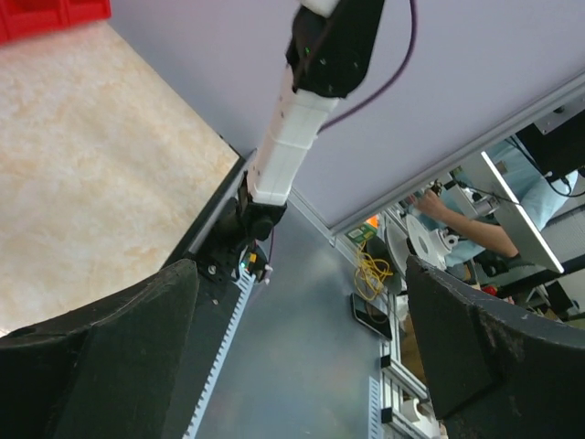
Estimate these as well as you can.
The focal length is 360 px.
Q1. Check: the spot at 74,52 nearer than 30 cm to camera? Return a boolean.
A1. false

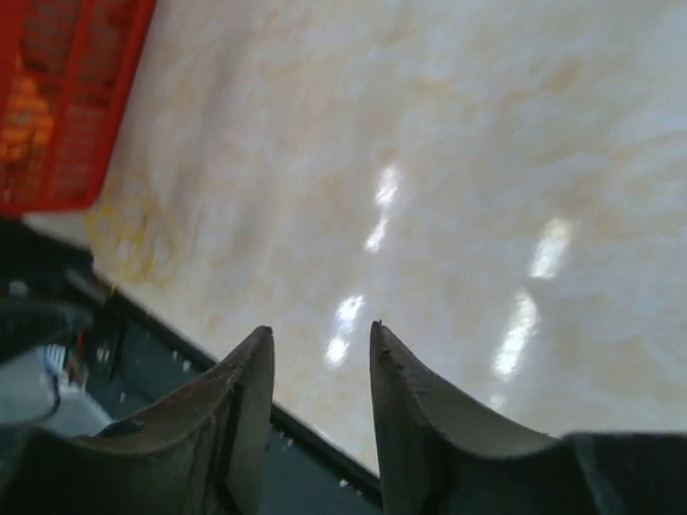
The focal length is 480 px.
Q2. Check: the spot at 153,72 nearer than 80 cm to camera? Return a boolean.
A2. true

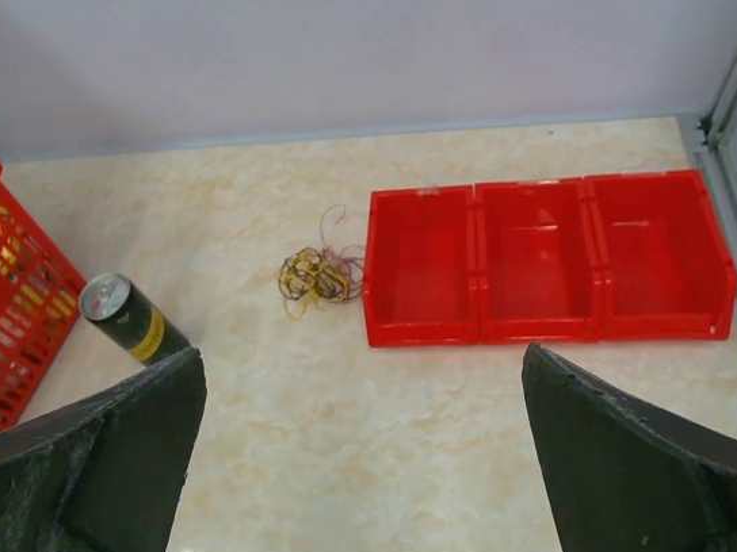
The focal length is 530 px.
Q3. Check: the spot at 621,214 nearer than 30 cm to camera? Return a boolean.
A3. false

